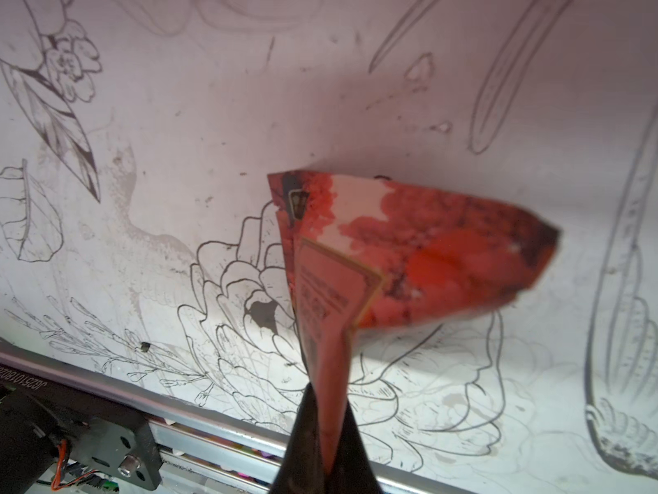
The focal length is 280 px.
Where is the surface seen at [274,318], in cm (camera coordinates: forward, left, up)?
(11.6, 2.3, -2.8)

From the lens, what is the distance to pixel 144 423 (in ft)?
0.567

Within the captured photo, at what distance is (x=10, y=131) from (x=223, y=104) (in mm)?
99

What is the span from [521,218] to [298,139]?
0.067 m

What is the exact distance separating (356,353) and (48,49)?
0.147m

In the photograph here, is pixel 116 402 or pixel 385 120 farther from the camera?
pixel 116 402

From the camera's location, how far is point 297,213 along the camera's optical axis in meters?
0.089

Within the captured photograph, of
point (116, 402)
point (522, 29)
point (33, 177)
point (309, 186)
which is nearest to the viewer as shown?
point (522, 29)

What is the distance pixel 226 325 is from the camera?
0.409 ft

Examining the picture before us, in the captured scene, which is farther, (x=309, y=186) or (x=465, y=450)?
(x=465, y=450)

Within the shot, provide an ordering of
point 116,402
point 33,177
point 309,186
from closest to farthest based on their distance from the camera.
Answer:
point 309,186, point 33,177, point 116,402

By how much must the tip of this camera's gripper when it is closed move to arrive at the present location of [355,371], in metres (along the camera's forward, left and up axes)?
(0.020, -0.012, 0.000)

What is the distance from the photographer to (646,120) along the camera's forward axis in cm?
6.2

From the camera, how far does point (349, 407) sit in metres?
0.082

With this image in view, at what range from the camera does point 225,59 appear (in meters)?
0.078

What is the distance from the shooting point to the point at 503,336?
0.305ft

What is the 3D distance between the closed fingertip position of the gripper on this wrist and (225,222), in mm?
69

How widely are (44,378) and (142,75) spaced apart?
0.209 metres

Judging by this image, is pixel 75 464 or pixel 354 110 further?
pixel 75 464

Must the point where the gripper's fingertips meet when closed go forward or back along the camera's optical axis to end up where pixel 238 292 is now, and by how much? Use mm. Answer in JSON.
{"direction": "forward", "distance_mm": 19}

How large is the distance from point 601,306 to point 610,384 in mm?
29

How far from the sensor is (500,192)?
0.075m

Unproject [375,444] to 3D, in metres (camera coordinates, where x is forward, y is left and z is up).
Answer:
(0.132, -0.022, -0.087)

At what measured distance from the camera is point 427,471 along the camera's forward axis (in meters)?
0.130

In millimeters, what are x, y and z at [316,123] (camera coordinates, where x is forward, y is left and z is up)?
(79, 4, 33)

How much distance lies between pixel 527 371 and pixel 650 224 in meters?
0.054

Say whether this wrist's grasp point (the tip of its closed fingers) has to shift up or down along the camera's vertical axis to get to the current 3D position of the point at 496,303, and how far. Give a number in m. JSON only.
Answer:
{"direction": "up", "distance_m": 0.033}
